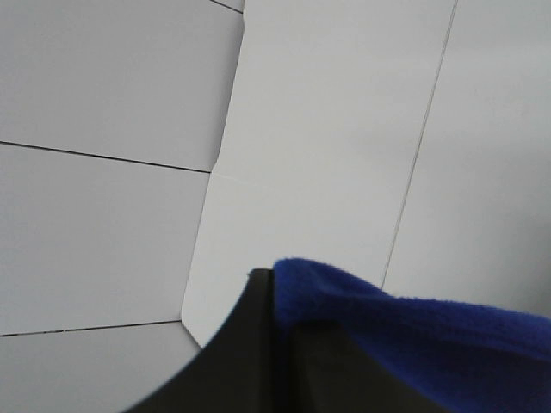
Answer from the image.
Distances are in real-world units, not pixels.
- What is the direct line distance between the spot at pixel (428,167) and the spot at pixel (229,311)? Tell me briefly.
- About 57.5 centimetres apart.
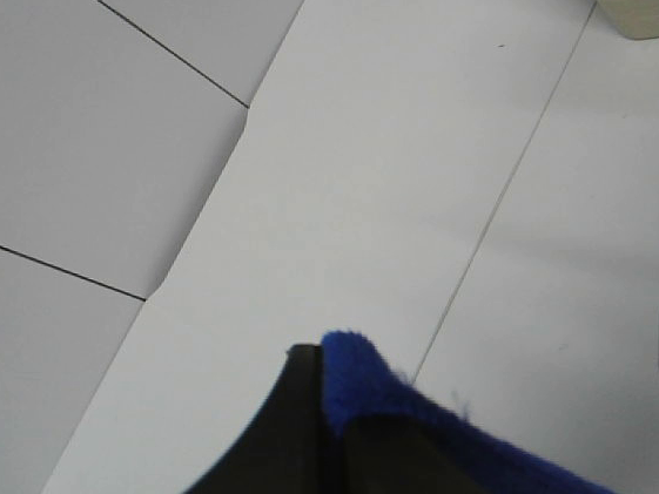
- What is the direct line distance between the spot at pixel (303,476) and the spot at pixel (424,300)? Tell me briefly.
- About 58.0 centimetres apart.
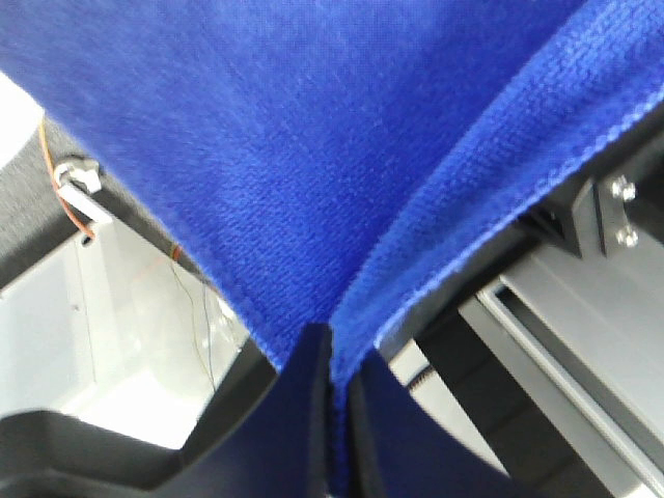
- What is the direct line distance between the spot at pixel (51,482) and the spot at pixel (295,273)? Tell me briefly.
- About 12.2 centimetres apart.
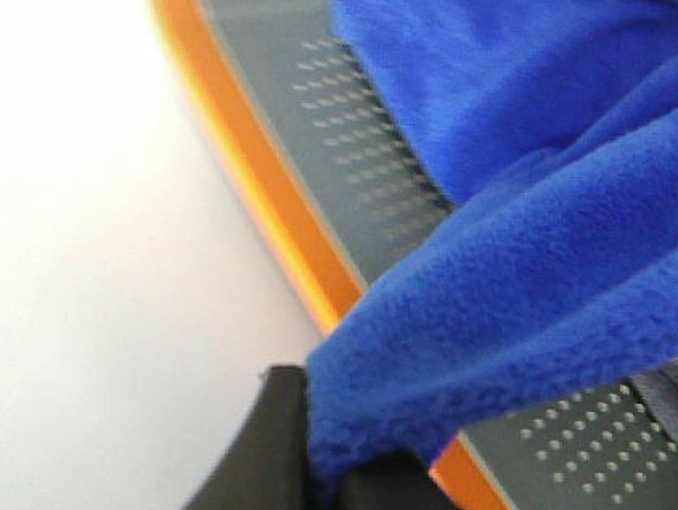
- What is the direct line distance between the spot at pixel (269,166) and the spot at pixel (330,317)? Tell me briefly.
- About 6.9 centimetres apart.
